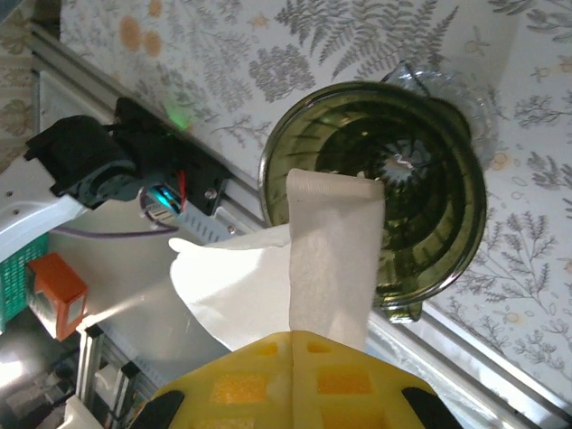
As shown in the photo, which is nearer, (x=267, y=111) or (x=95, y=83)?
(x=267, y=111)

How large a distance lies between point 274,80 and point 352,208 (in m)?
0.273

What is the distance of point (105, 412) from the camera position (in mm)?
827

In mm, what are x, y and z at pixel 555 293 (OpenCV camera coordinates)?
(219, 64, 282)

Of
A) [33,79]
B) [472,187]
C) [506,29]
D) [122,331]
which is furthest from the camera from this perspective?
[122,331]

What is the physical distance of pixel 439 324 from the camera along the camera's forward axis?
342 mm

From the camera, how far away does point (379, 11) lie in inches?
11.21

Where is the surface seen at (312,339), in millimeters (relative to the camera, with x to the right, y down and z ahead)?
(6, 30, 84)

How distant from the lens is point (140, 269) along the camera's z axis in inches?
23.03

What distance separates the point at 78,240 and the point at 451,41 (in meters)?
0.679

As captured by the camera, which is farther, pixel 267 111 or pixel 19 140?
pixel 19 140

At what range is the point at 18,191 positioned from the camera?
0.318m

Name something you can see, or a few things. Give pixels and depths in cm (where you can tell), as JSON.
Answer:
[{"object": "filter", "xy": [303, 268], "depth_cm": 11.3}, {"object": "dripper", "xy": [420, 178]}]

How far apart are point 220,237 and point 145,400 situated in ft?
1.670

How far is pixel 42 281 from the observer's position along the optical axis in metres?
0.666

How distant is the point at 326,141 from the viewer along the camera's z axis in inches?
7.36

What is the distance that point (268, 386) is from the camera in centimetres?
6.4

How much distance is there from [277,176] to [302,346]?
116 mm
